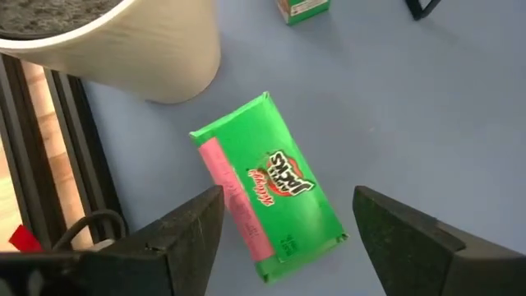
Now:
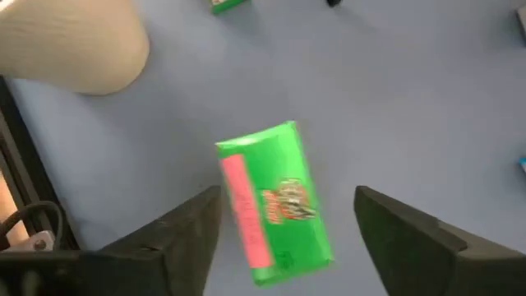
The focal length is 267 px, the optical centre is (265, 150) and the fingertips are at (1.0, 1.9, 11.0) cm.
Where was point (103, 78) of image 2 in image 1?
[173, 86]
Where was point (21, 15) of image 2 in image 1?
[129, 20]
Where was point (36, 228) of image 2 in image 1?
[101, 236]
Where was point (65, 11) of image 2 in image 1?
[163, 18]
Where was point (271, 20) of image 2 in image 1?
[349, 32]
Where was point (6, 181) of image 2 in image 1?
[76, 185]
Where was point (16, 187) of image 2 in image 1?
[85, 194]
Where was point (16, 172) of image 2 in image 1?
[87, 178]
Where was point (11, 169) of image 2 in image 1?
[82, 175]
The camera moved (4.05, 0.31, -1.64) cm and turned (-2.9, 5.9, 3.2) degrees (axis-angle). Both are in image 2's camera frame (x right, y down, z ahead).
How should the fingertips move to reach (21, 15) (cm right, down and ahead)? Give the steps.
Same point in image 1: (129, 20)
Lens distortion: small
Without the rotation = (129, 20) rotated by (2.9, -5.9, -3.2) degrees = (80, 3)
Parallax in x = 80 - 21 = 59 px
Pixels from centre = 80 - 265 = -185 px
Depth = (focal length · move right - pixels from centre · move ahead) / parallax = (267 · 4.05 - (-185) · (-1.64)) / 59 = (1081.35 - 303.4) / 59 = 777.95 / 59 = 13.2 cm
Right of the camera = (x - centre x) · depth / focal length = (21 - 265) · 13.2 / 267 = -12.1 cm
Down from the camera = (y - centre y) · depth / focal length = (15 - 150) · 13.2 / 267 = -6.7 cm
Offset = (right, down, depth) - fingertips = (-12.1, -6.7, 13.2) - (1.0, 1.9, 11.0) = (-13.1, -8.6, 2.2) cm
Between the fingers? no
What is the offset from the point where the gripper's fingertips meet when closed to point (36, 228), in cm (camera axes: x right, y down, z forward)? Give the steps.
Same point in image 1: (101, 236)
Lens distortion: small
Without the rotation = (101, 236) rotated by (2.9, -5.9, -3.2) degrees = (69, 237)
Parallax in x = 69 - 36 = 33 px
Pixels from centre = 69 - 265 = -196 px
Depth = (focal length · move right - pixels from centre · move ahead) / parallax = (267 · 4.05 - (-196) · (-1.64)) / 33 = (1081.35 - 321.44) / 33 = 759.91 / 33 = 23.0 cm
Right of the camera ≈ -20.0 cm
Down from the camera ≈ 6.8 cm
Offset = (right, down, depth) - fingertips = (-20.0, 6.8, 23.0) - (1.0, 1.9, 11.0) = (-21.0, 4.9, 12.0) cm
Between the fingers? no
